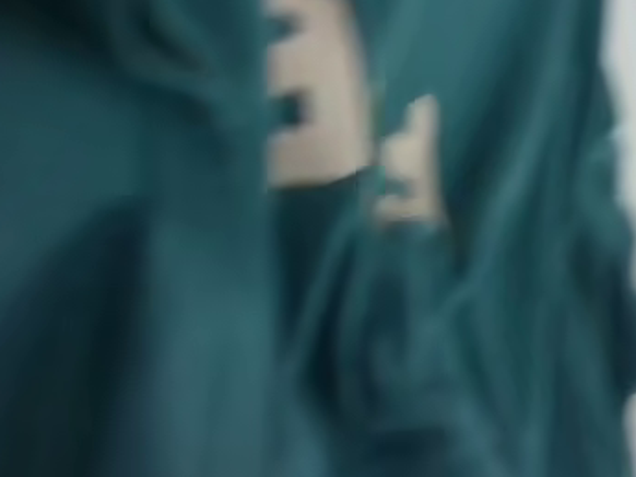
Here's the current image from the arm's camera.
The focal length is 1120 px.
**Could you check which is nearer to the camera, the spot at pixel (430,439) or the spot at pixel (113,269)?
1: the spot at pixel (113,269)
2: the spot at pixel (430,439)**
1: the spot at pixel (113,269)

**nearer the camera? the spot at pixel (347,291) or the spot at pixel (190,81)
1: the spot at pixel (347,291)
2: the spot at pixel (190,81)**
2: the spot at pixel (190,81)

**What depth does the camera see the spot at pixel (93,299) at?
1: 7.8 inches
2: 4.6 inches
3: 2.8 inches**
1: 7.8 inches

**which is nearer, the spot at pixel (67,179) or the spot at pixel (544,347)
1: the spot at pixel (67,179)
2: the spot at pixel (544,347)**
1: the spot at pixel (67,179)

**Please give distance of the spot at pixel (93,299) from the spot at pixel (544,347).
1: 8.5 inches
2: 6.0 inches**
1: 8.5 inches

